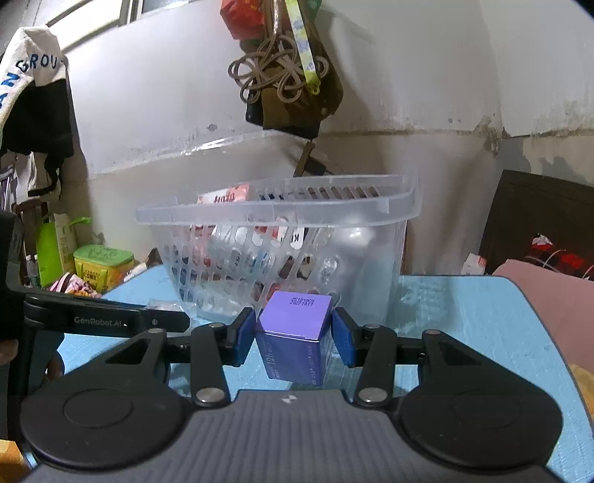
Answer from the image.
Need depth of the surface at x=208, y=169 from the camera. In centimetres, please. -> 93.8cm
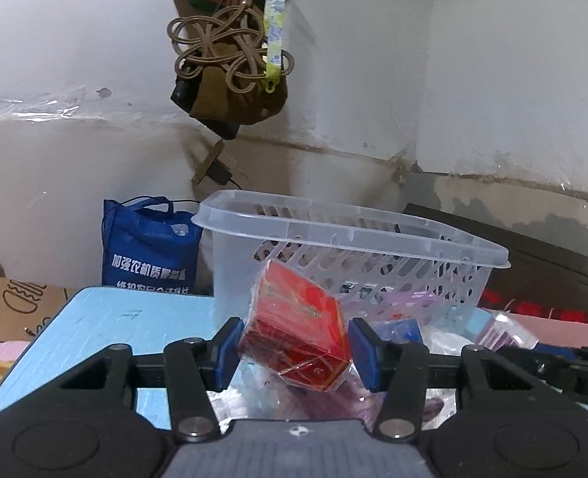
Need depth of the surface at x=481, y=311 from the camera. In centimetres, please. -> 46.8cm
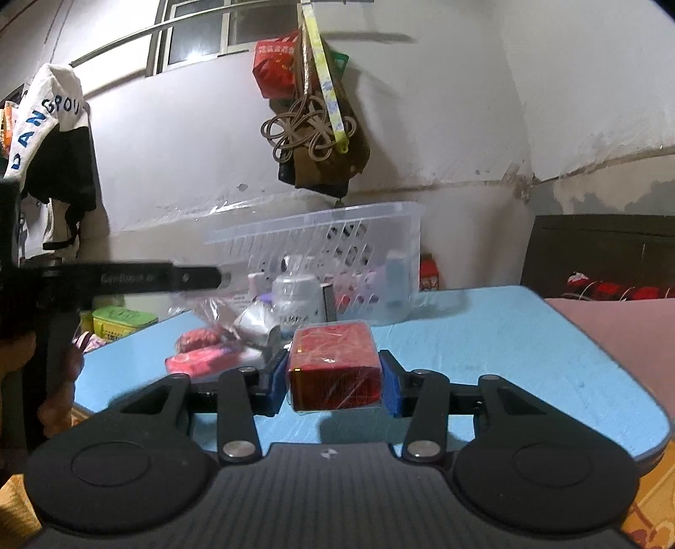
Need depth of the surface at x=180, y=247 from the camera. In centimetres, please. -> 108.1cm
